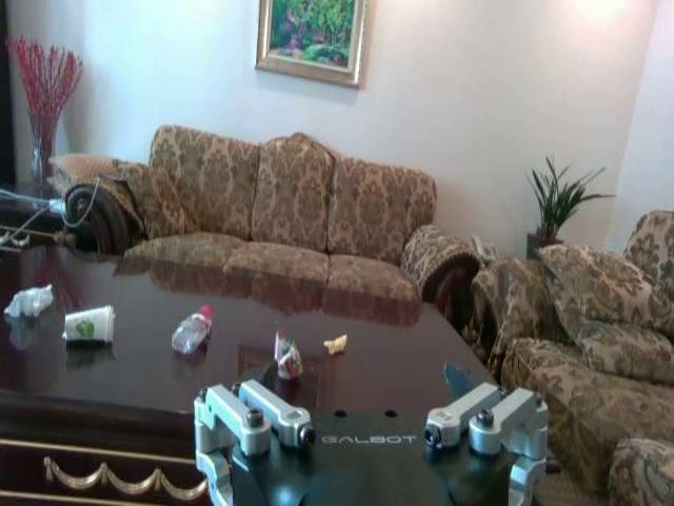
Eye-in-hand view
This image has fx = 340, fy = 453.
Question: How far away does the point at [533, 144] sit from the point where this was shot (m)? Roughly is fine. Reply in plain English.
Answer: It's roughly 2.7 m from the lens.

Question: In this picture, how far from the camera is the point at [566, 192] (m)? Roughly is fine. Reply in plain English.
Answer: That's 2.5 m.

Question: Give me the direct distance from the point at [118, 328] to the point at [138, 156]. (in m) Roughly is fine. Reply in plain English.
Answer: They're about 2.1 m apart.

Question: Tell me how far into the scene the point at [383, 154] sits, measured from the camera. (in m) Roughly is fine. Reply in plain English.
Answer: Depth: 2.7 m.

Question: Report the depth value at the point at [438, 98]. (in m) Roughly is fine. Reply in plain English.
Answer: That's 2.6 m.

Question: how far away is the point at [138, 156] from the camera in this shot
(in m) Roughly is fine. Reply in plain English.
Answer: I'd estimate 2.6 m.

